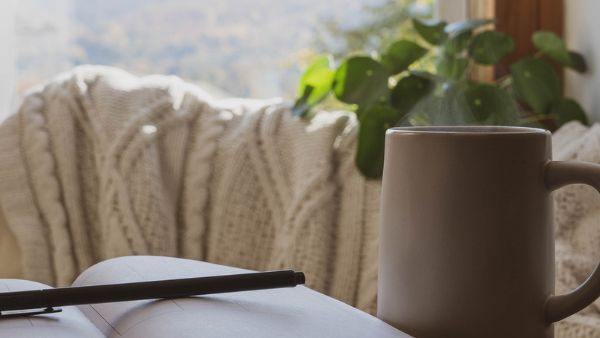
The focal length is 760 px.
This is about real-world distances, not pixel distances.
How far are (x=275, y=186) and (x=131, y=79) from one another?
34 cm

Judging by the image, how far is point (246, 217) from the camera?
1.25 meters

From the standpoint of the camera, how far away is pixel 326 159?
1225 millimetres

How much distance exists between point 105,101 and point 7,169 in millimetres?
204

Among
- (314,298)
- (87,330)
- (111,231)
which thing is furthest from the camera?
(111,231)

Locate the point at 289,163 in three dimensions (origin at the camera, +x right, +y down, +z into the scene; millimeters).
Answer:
(-18, -9, 1270)

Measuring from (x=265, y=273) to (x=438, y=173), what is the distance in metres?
0.13

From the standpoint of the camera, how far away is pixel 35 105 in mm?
1305

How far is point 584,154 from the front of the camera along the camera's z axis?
3.32 feet

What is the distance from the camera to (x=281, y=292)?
1.74ft

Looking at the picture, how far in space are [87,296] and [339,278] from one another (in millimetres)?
788

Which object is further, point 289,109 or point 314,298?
point 289,109

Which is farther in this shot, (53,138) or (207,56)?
(207,56)

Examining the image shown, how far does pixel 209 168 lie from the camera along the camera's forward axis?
1.27 meters

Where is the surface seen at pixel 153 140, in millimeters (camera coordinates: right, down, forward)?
(-246, -48, 1250)

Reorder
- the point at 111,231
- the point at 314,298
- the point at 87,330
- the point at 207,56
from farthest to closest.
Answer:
the point at 207,56 > the point at 111,231 > the point at 314,298 > the point at 87,330

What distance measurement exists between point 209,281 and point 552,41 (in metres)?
1.03

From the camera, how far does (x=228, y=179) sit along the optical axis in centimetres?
126

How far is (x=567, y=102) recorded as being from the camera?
4.22 ft

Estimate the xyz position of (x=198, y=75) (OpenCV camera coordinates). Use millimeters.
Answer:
(-252, -231, 1866)

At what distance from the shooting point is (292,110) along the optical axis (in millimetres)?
1329

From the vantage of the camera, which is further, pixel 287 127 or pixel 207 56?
pixel 207 56

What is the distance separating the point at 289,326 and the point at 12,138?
0.99 meters
